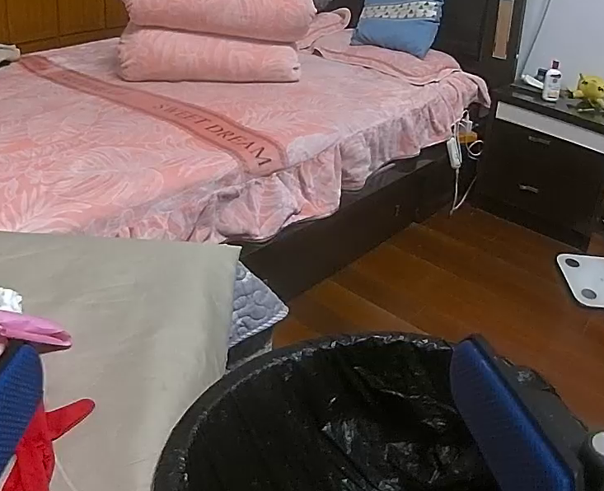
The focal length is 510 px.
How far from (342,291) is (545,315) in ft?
2.016

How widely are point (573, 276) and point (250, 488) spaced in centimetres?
145.1

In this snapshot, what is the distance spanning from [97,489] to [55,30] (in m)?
3.528

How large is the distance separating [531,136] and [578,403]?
974 millimetres

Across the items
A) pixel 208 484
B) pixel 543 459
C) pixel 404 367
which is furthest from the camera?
pixel 404 367

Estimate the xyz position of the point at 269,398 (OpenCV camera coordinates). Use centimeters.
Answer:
(-2.7, 13.8, 44.2)

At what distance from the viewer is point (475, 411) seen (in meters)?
0.107

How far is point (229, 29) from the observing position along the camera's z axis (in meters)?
1.447

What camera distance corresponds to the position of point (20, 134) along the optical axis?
41.83 inches

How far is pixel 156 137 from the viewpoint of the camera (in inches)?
43.37

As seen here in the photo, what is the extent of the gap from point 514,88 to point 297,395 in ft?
5.561

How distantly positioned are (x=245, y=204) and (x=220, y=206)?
0.217 ft

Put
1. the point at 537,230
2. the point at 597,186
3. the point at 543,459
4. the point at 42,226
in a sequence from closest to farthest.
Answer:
the point at 543,459 → the point at 42,226 → the point at 597,186 → the point at 537,230

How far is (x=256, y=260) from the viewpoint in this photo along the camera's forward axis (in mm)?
1150

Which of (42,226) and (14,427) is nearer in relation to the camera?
(14,427)

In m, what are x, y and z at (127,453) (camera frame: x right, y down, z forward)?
(-0.133, 0.168, 0.362)

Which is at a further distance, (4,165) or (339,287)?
(339,287)

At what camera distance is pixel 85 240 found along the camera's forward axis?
0.626 meters

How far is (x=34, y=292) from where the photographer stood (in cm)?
52.1

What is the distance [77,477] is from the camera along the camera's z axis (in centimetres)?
33.5

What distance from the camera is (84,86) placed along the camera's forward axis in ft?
4.814

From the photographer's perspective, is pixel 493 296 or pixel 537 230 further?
pixel 537 230

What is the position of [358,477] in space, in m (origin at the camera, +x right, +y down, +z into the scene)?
(0.063, 0.241, 0.485)
